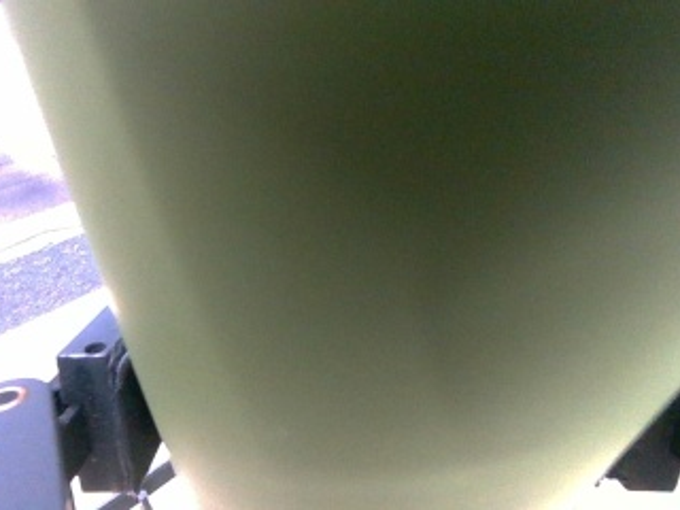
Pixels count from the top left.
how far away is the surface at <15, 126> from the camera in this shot Roughly 1.49m
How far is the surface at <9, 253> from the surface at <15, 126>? Roughly 0.45m
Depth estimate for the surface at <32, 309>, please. Roughly 1.21m
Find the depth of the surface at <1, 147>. Roughly 1.95m
